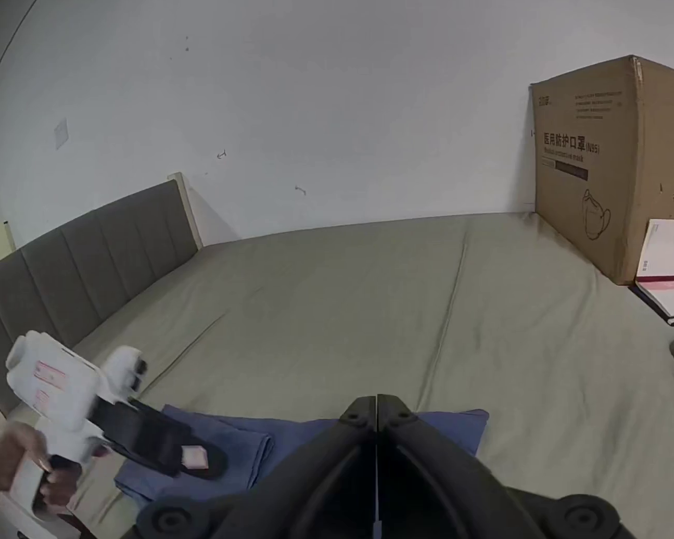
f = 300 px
The spot at (452, 403) has a depth from the camera of 33.0 cm.
The distance from the camera to the spot at (463, 80) minus the distance to the spot at (403, 419) comes out to 75.4 cm.
The distance from the camera to the spot at (202, 63) minus the distance to the spot at (602, 189) comes out to 52.8 cm.
The spot at (398, 99) is at a depth of 93.2 cm.
